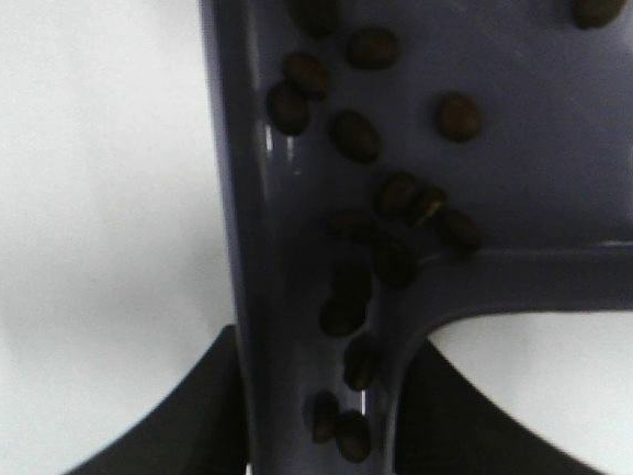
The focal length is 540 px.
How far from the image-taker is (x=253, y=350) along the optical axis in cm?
12.8

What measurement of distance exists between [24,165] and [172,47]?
4.4 cm

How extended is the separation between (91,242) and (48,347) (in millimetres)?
33

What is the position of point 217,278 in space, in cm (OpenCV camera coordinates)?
(-2.4, 1.0, 13.1)

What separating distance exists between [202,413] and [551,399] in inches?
3.68

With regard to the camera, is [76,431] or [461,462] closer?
[461,462]

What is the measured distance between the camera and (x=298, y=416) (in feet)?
0.437

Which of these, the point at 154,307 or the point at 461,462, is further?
the point at 154,307

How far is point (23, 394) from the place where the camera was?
0.483 ft

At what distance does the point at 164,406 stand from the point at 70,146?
67mm

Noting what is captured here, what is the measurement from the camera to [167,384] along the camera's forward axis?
14.4cm

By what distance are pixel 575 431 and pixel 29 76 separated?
0.506 feet

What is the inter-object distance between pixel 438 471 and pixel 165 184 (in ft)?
0.271

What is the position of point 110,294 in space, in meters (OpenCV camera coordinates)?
(-0.051, 0.014, 0.136)

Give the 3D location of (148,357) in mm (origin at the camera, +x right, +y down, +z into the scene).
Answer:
(-43, 31, 142)

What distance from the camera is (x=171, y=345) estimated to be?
0.140 m

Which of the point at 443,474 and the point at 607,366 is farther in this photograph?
the point at 607,366

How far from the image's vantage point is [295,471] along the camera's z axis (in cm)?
13.8

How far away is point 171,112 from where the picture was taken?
119 mm

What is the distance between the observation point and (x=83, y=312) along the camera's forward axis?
137mm

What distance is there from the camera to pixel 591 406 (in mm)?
137
